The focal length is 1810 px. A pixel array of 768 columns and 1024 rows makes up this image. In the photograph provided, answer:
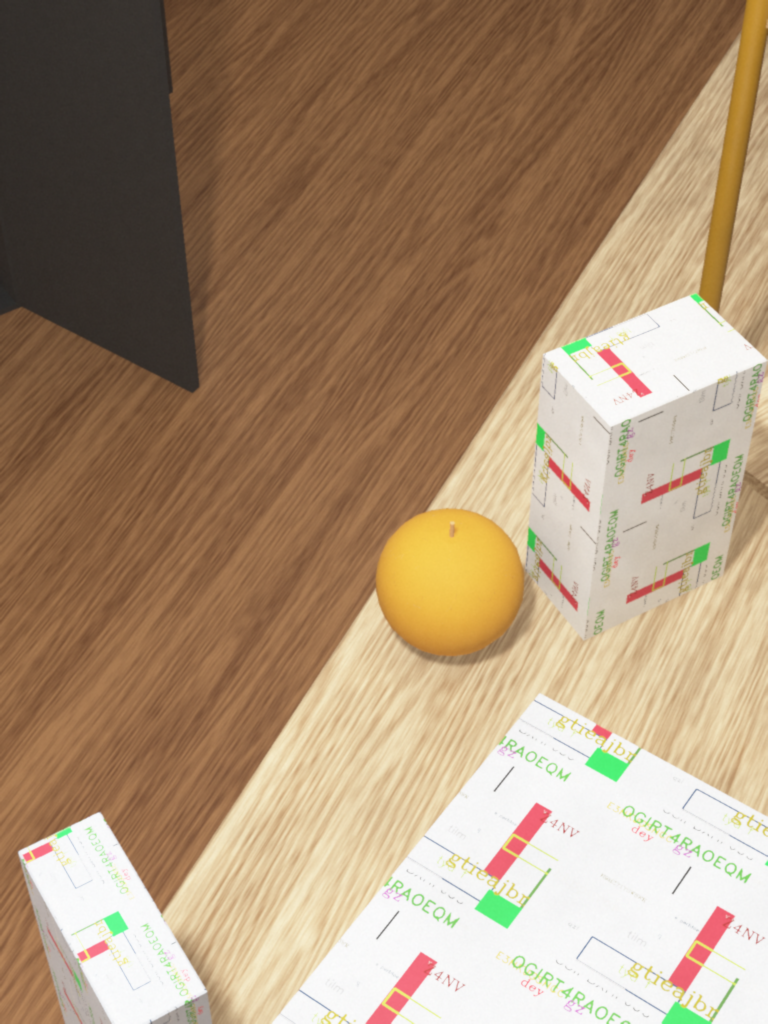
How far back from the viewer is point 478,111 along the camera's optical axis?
2.680m

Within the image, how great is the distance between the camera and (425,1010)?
2.850ft

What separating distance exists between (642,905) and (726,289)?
487 millimetres

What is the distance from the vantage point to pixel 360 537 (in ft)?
6.897

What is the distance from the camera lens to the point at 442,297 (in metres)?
2.393

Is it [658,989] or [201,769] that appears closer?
[658,989]

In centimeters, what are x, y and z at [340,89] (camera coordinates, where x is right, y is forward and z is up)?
(-6.5, 271.9, 63.4)

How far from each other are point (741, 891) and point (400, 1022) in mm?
186

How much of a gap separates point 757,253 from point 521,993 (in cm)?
59.4

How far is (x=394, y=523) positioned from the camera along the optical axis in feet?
6.946

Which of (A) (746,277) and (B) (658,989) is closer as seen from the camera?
(B) (658,989)

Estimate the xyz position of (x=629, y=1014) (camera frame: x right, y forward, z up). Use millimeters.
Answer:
(117, 867, -241)

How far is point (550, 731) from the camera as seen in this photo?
3.216ft

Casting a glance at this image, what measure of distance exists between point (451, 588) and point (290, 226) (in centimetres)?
160.1

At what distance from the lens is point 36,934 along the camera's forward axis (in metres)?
1.751

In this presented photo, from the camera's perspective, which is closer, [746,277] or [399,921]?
[399,921]

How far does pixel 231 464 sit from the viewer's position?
7.163 ft
